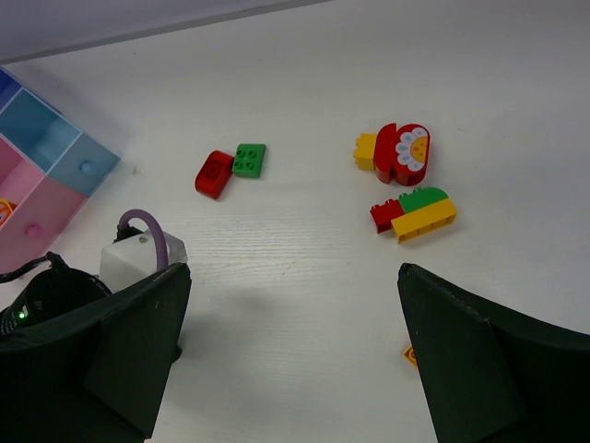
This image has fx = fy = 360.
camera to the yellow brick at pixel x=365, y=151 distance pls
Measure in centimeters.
About 41.0 centimeters.
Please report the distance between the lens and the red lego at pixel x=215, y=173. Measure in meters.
About 0.464 meters.
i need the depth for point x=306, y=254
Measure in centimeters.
About 42.1 centimeters.
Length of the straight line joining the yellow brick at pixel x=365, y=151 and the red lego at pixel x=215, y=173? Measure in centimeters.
About 18.9 centimeters.
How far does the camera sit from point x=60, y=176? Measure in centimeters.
About 47.6 centimeters.
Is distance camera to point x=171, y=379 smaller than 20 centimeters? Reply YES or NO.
NO.
